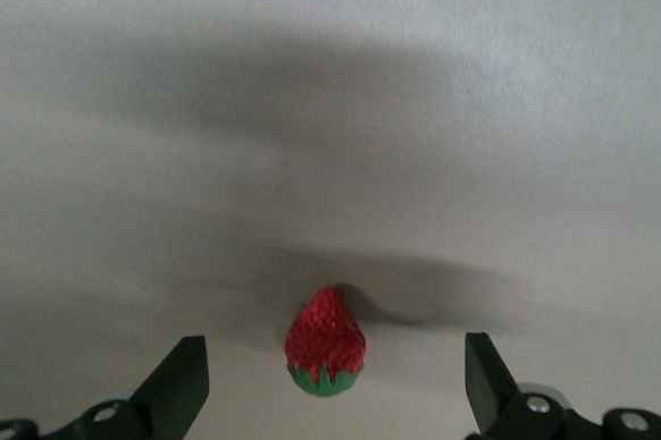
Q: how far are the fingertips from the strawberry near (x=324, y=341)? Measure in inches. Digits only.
0.2
